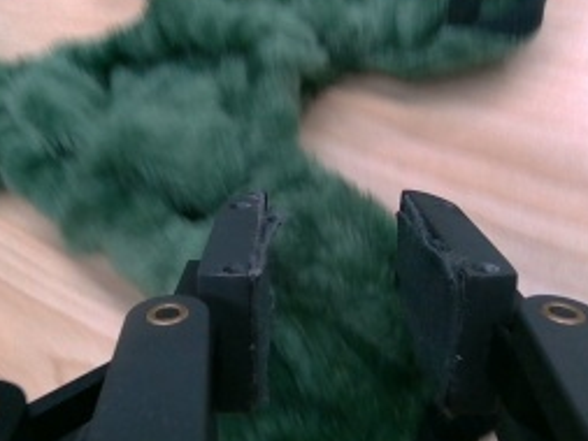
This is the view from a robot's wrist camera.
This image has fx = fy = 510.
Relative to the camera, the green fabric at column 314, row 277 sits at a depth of 10.7 centimetres.
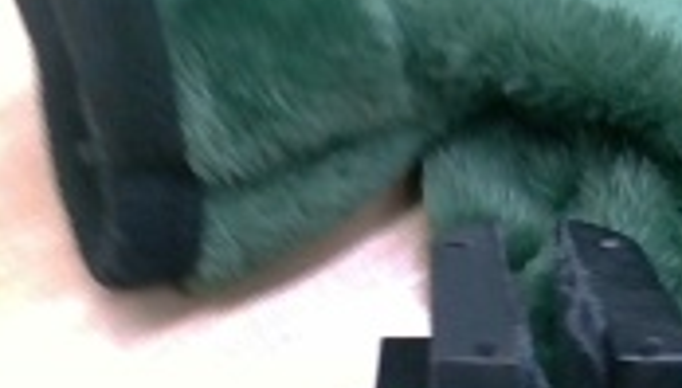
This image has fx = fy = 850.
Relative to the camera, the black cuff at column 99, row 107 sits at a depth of 10.6 centimetres.
